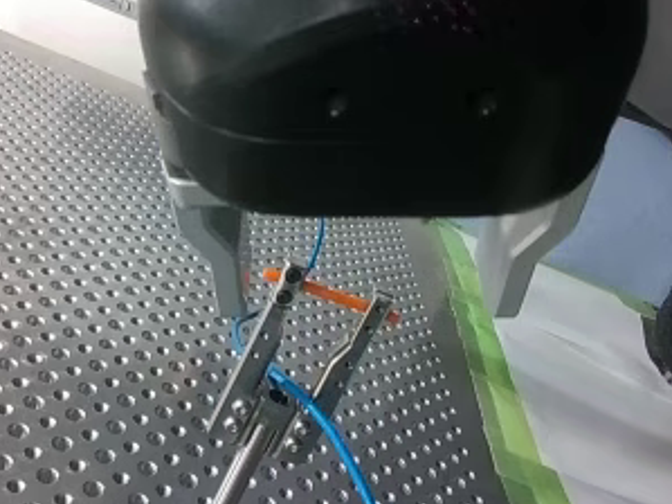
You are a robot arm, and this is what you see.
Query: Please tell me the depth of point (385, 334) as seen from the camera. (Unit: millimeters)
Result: Estimated at 528mm.
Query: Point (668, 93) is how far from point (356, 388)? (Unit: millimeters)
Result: My estimate is 1033mm.
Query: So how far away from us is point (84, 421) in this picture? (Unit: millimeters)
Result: That's 323mm.
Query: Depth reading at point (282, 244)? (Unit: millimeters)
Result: 588mm from the camera.
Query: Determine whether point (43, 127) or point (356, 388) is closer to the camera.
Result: Point (356, 388).
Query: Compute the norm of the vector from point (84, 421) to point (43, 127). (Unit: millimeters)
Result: Just about 353mm.
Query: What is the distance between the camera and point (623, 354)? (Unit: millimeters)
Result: Approximately 755mm.
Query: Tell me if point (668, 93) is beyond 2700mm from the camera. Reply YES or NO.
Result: NO
